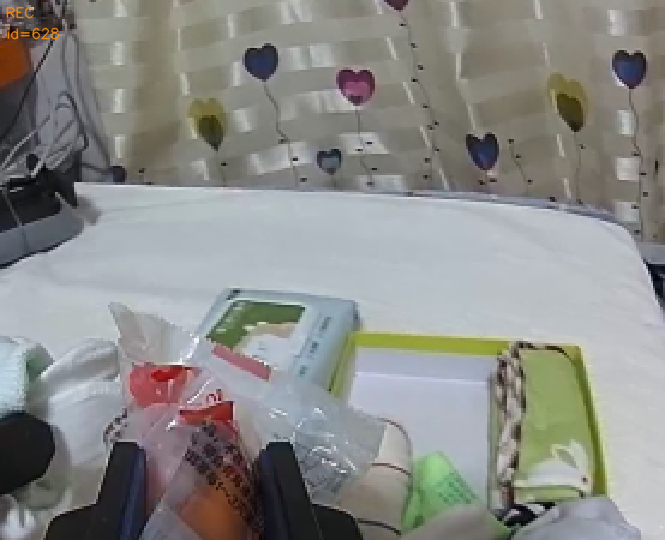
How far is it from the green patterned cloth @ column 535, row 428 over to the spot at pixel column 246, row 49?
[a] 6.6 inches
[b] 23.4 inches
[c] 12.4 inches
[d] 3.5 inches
b
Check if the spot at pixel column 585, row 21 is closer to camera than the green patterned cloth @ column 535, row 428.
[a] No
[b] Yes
a
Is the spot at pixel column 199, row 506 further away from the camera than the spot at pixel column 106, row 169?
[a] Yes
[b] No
b
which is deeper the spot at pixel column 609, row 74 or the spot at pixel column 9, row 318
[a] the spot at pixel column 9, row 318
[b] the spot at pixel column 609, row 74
b
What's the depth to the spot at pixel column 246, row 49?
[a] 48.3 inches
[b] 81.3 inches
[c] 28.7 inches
c
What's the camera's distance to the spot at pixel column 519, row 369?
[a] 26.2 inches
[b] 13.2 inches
b
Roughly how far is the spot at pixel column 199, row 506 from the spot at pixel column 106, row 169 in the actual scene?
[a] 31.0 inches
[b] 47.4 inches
a
